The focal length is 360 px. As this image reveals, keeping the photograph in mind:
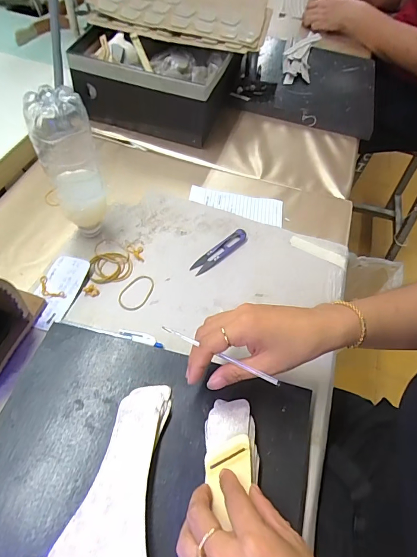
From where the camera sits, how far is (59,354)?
39.2cm

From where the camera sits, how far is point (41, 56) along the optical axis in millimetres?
725

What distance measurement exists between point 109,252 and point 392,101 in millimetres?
798

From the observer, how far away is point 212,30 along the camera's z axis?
643mm

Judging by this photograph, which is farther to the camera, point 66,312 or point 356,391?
point 356,391

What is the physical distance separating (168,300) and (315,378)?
20.4 centimetres

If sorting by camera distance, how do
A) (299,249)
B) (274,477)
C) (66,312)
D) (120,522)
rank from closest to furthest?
(120,522), (274,477), (66,312), (299,249)

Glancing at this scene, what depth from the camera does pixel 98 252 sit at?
0.497 metres

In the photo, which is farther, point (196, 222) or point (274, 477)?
point (196, 222)

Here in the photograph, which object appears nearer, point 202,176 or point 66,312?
point 66,312

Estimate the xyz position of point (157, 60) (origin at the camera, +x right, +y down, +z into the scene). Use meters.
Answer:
(-0.093, -0.395, 0.645)

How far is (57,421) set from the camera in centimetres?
35.5

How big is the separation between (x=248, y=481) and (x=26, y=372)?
0.251 m

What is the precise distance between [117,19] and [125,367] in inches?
24.14

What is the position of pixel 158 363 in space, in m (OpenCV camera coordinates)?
(-0.056, 0.094, 0.394)

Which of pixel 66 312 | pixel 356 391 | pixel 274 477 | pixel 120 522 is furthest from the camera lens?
pixel 356 391

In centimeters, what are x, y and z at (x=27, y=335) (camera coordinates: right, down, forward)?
(-21.5, 6.7, 42.2)

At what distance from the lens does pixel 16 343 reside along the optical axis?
41.4 centimetres

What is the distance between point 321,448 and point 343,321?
148 mm

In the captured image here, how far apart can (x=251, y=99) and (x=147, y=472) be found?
0.681m

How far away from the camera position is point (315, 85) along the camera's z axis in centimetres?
75.9

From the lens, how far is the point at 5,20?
2.704ft

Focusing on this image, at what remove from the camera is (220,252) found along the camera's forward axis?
510 millimetres
